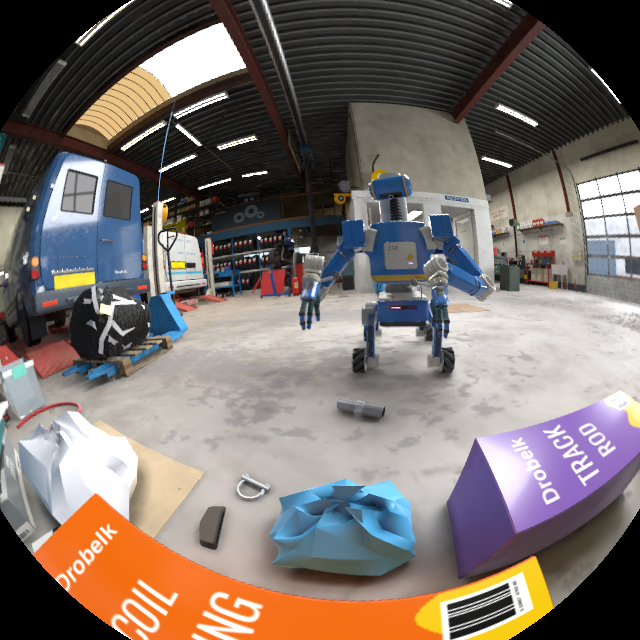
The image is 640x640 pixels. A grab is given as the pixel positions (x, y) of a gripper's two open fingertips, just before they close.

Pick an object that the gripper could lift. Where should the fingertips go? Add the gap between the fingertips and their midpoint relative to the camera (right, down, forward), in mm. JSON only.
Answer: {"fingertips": [[240, 501], [259, 480]], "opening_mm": 78, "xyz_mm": [-162, 398, 397]}

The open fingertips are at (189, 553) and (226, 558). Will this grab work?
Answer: No

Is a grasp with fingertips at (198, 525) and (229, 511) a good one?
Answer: Yes

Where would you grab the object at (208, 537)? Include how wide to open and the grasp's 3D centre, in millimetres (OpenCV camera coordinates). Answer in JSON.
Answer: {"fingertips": [[198, 524], [226, 528]], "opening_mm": 65, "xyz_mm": [-222, 425, 281]}

